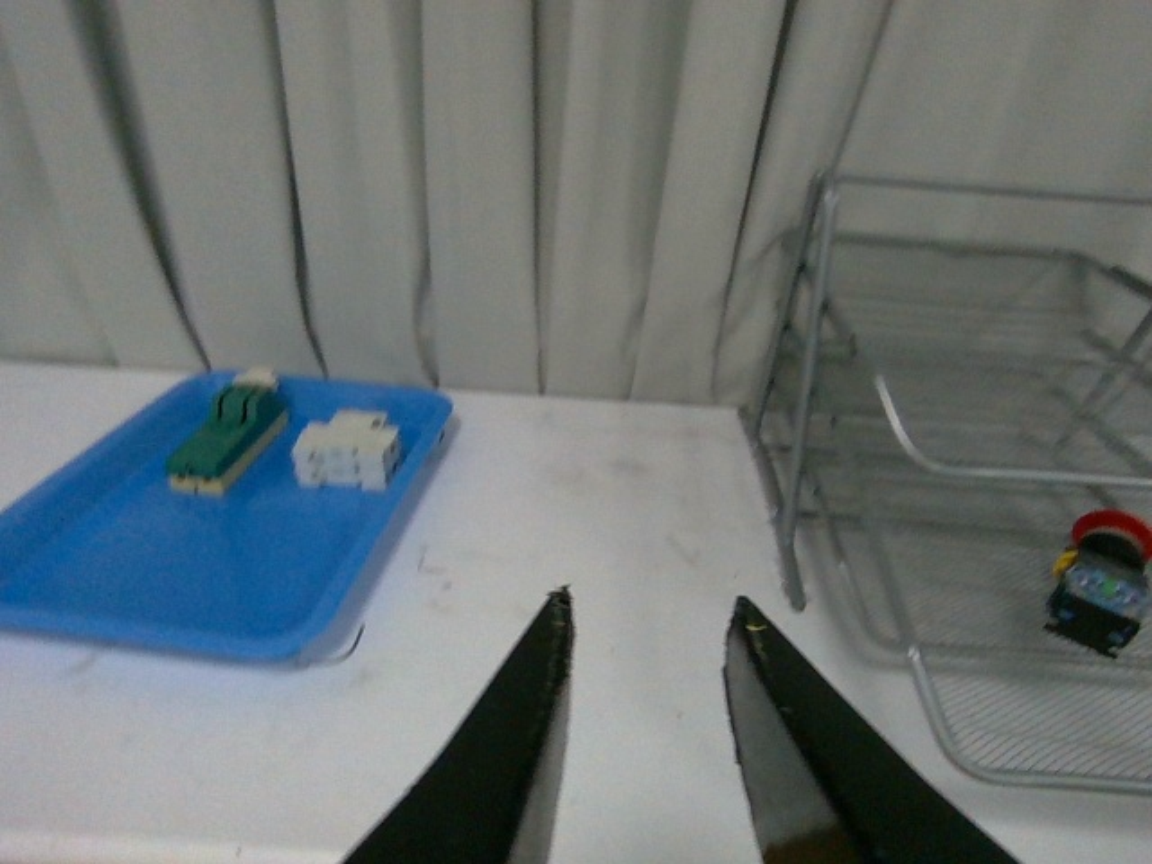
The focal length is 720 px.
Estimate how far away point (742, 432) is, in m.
0.686
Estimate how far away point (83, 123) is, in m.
0.574
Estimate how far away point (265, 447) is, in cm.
61.2
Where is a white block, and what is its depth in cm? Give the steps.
Position in the image: (346, 449)
Edge pixels: (294, 445), (402, 453)
Span in pixels = sqrt((402 - 294)^2 + (453 - 445)^2) = 108 px
Real span: about 8.2 cm
Depth = focal length * real span / span in pixels = 720 * 8.2 / 108 = 54.7 cm
